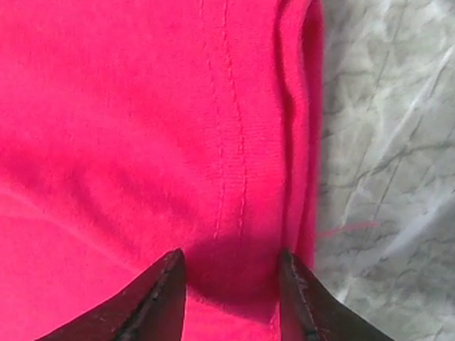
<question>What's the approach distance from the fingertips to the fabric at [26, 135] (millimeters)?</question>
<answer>Around 39 millimeters.</answer>
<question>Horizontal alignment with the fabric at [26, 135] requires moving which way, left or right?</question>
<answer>Left.</answer>
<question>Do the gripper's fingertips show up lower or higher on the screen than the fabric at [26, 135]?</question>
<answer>Lower.</answer>
